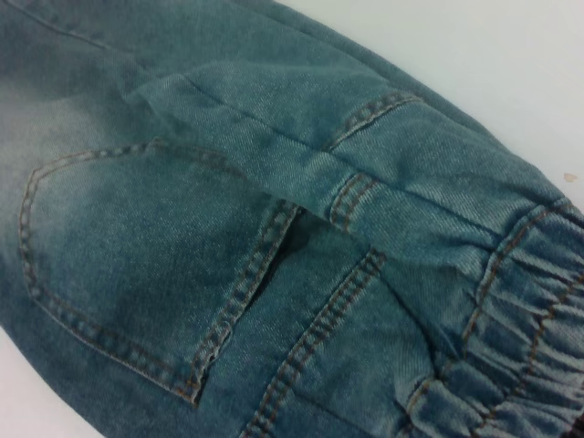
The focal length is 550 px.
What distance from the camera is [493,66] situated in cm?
27.8

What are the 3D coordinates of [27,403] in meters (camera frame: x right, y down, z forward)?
(-0.125, 0.085, 0.259)

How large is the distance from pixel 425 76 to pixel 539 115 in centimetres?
5.7

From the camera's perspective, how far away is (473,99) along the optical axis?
272mm

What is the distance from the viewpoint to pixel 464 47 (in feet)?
0.93

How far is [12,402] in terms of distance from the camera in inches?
10.27

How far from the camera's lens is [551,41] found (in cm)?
27.5

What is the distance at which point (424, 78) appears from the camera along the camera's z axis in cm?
27.9

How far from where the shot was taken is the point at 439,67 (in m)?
0.28

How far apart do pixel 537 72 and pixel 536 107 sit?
2.1cm

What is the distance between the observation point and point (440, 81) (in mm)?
278

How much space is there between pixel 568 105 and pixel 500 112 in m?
0.03

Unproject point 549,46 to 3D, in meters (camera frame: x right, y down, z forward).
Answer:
(0.124, -0.086, 0.275)
